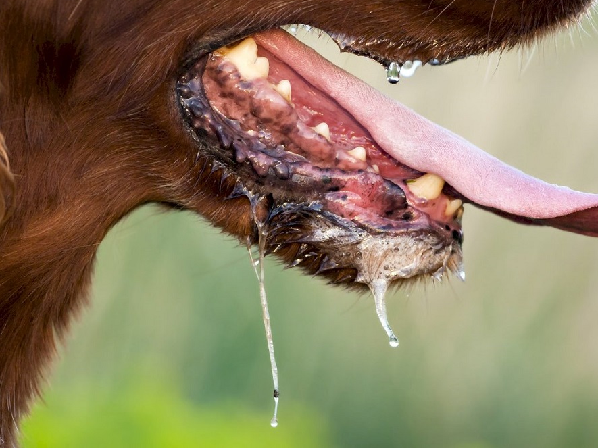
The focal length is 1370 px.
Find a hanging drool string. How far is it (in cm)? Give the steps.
Location: (263, 299)
Opposite edges: (251, 196), (277, 424)
Size in pixels = √((277 - 251)² + (424 - 196)²) = 229 px
Real size ≈ 7.3 cm
Distance from the camera = focal length · real size / size in pixels = 1370 · 7.3 / 229 = 43.7 cm
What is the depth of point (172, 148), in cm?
42.5
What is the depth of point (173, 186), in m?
0.430
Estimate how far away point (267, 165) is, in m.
0.423
